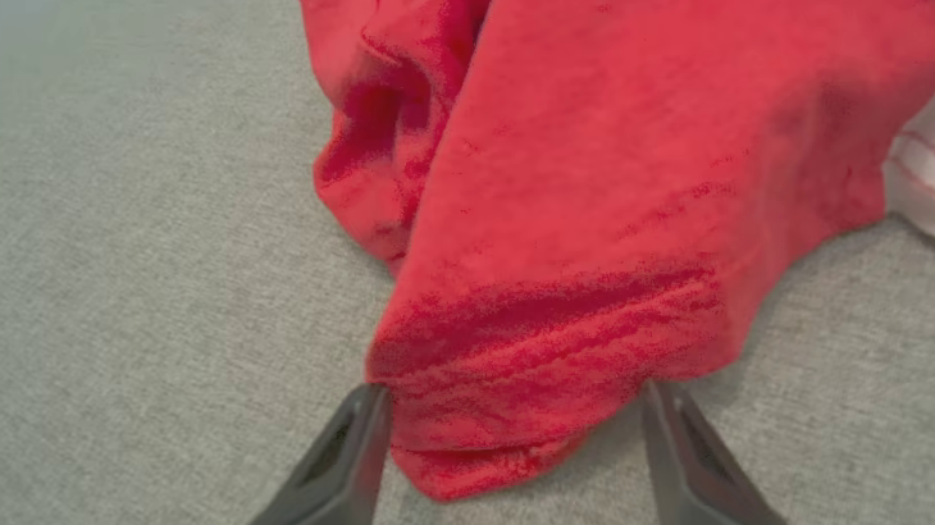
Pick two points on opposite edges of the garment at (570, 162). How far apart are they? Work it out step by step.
True span ≈ 12.2 cm
Endpoints: (327, 203), (926, 104)
Span in pixels = √((926 - 327)² + (203 - 104)²) = 607 px
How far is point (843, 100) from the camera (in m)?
0.10
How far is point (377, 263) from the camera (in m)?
0.16
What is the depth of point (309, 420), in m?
0.14
